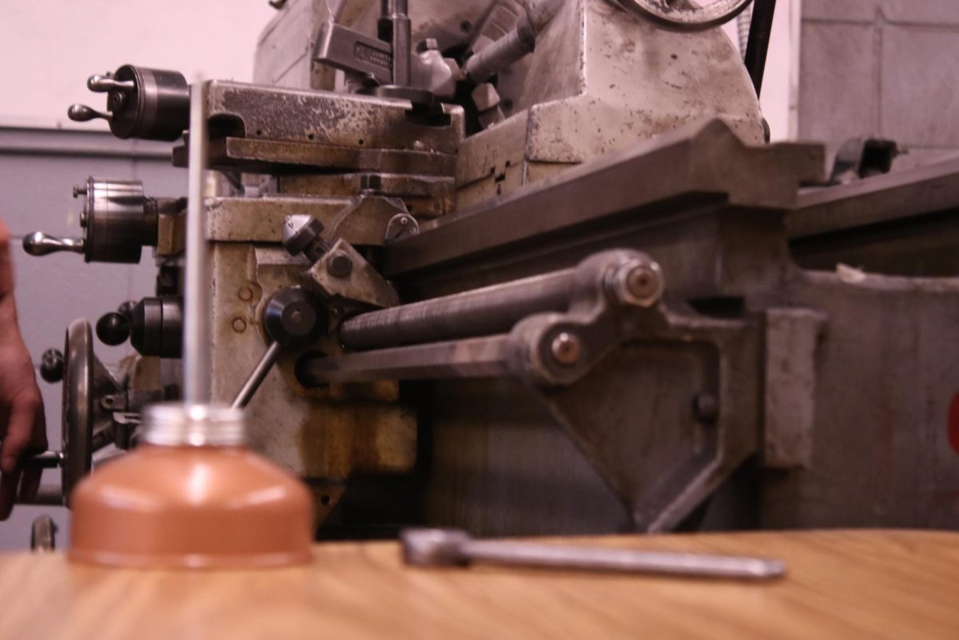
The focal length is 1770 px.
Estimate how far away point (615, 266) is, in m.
1.114
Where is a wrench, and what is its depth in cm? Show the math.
Pixel: (575, 558)
Edges: (403, 546), (782, 572)
Apparent span = √((782 - 403)² + (572 - 546)²) = 380 px
Physical span ≈ 19.6 cm
Distance = focal length · physical span / apparent span = 1770 · 19.6 / 380 = 91.3 cm
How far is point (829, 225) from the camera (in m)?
1.492
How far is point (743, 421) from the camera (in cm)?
115.2
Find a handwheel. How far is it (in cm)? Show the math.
Pixel: (77, 407)
Edges: (68, 505), (80, 318)
Apparent span = √((80 - 68)² + (505 - 318)²) = 187 px
Physical span ≈ 17.5 cm
Distance = focal length · physical span / apparent span = 1770 · 17.5 / 187 = 165.6 cm
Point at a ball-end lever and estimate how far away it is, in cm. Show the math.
Pixel: (51, 244)
Edges: (23, 243), (85, 246)
Apparent span = √((85 - 23)² + (246 - 243)²) = 62 px
Physical span ≈ 6.1 cm
Distance = focal length · physical span / apparent span = 1770 · 6.1 / 62 = 174.1 cm
